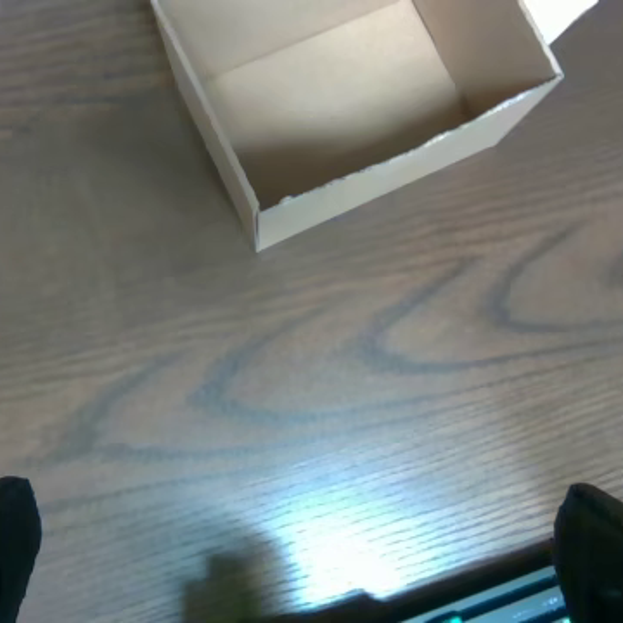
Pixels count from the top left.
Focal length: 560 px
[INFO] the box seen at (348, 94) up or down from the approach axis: up
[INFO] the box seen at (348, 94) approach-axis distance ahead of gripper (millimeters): 366
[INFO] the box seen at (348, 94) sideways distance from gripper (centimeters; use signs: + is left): -4.0
